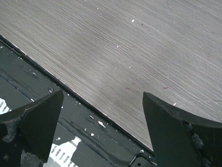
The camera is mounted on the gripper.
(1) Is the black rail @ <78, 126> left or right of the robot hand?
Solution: left
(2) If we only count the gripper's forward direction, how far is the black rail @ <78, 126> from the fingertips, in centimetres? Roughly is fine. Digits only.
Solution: 3
